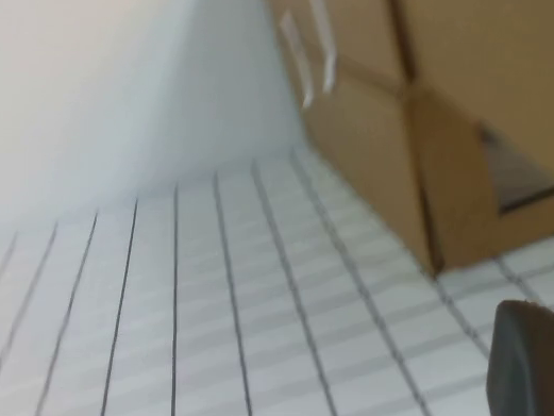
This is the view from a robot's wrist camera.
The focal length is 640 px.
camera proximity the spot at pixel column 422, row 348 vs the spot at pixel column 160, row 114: the spot at pixel column 422, row 348
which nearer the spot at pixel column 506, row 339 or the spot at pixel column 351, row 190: the spot at pixel column 506, row 339
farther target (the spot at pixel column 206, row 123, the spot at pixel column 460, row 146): the spot at pixel column 206, row 123
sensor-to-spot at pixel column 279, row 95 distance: 807 mm
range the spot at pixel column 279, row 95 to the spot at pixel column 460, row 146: 405 mm
